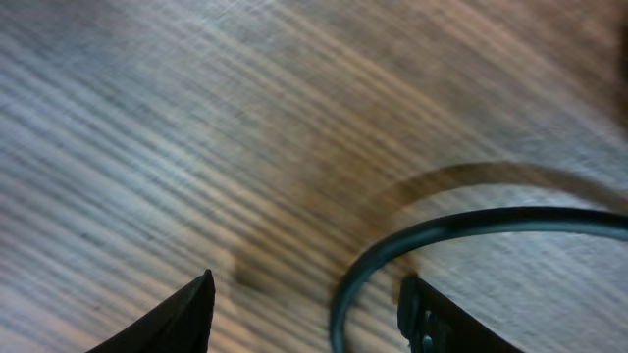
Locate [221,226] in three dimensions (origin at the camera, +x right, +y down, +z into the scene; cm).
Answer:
(-2.8, 1.6, 9.9)

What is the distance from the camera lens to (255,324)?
11.1 cm

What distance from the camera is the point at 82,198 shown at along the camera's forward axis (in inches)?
4.10

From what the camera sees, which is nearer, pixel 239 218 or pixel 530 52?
pixel 530 52

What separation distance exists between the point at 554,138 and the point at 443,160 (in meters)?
0.026

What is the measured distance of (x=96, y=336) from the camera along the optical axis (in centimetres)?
12.7

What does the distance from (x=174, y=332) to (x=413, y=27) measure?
0.085 meters

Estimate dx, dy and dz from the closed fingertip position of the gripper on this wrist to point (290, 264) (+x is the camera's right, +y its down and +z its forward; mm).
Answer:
(-6, -7, 6)

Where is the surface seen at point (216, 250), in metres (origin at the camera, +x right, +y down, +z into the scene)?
(-0.031, 0.024, 0.103)

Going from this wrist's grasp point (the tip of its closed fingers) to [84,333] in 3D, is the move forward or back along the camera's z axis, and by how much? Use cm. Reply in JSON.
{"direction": "forward", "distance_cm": 3.3}

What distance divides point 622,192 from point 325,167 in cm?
7.4

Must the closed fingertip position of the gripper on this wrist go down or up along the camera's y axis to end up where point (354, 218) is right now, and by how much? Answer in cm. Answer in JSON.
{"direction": "up", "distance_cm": 2.3}

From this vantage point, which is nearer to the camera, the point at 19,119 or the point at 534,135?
the point at 534,135

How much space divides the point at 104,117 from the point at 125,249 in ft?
0.150

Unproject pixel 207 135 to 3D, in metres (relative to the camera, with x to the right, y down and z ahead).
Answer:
(-0.029, -0.011, 0.090)

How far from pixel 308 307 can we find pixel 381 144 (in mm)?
60

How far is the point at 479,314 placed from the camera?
0.097m

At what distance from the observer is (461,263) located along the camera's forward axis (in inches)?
3.60

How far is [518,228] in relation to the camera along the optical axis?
8.5 centimetres

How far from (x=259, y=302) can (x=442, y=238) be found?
0.063 meters

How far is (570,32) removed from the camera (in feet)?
0.225

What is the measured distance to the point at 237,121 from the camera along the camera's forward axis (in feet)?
0.285

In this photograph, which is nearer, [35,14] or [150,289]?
[35,14]

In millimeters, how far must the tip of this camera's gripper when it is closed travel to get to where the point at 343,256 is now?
15

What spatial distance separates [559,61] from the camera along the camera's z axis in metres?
0.071
